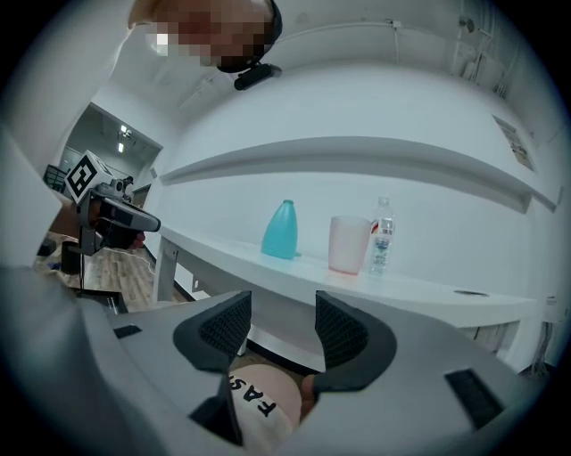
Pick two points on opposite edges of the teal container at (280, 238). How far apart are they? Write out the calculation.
True size ≈ 6.8 cm
Opposite edges: (268, 225), (297, 231)
Apparent size = √((297 - 268)² + (231 - 225)²) = 30 px
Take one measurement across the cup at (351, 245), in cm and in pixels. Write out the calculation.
True size ≈ 6.8 cm
Opposite edges: (329, 242), (367, 247)
Apparent size = √((367 - 329)² + (247 - 242)²) = 38 px
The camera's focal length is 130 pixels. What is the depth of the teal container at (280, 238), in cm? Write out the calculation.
Depth = focal length × true size / apparent size = 130 × 6.8 / 30 = 29.5 cm
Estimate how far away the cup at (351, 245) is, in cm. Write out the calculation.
Depth = focal length × true size / apparent size = 130 × 6.8 / 38 = 23.3 cm
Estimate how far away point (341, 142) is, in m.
0.72
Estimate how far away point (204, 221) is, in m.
1.23
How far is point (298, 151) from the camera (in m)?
0.92
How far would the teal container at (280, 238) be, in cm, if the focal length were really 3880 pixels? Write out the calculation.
Depth = focal length × true size / apparent size = 3880 × 6.8 / 30 = 879.5 cm
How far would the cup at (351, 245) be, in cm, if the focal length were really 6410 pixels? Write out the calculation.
Depth = focal length × true size / apparent size = 6410 × 6.8 / 38 = 1147.1 cm
